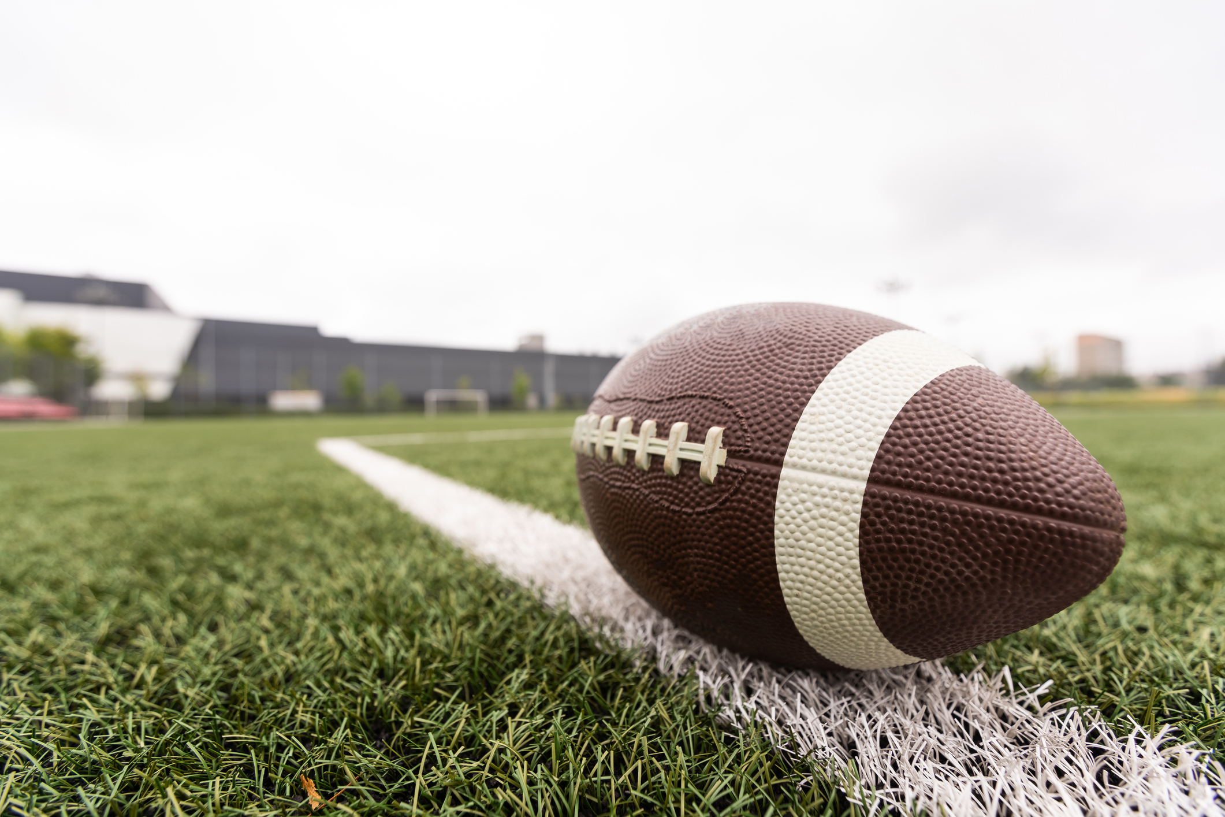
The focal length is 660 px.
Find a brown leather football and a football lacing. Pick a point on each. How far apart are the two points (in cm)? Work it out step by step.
Brown leather football: at (837, 490), depth ≈ 24.2 cm
Football lacing: at (648, 445), depth ≈ 28.7 cm
Gap across the image ≈ 6.9 cm
Depth gap = 28.7 − 24.2 = 4.5 cm
Total distance = √(gap across the image² + depth gap²) = √(6.9² + 4.5²) = 8.2 cm
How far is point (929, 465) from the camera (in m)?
0.236
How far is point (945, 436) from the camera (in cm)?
23.9
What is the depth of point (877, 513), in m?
0.238
